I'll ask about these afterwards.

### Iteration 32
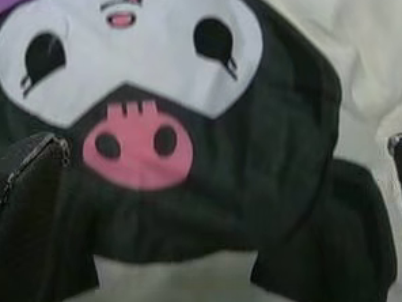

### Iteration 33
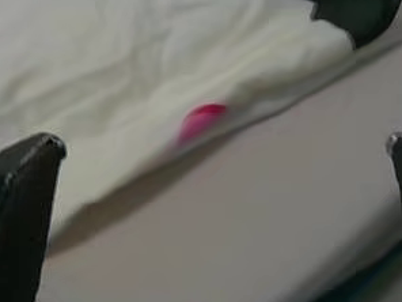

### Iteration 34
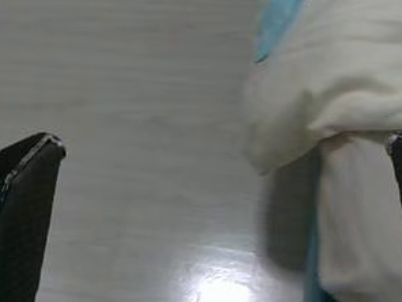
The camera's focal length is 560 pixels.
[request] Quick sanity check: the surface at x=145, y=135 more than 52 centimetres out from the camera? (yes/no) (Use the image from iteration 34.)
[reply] Yes
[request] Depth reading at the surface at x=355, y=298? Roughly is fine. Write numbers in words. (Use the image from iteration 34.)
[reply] Forty-five centimetres
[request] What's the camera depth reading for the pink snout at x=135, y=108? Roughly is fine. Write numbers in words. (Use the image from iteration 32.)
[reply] Twenty centimetres
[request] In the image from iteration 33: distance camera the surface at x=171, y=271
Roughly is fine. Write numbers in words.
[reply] Thirty-nine centimetres
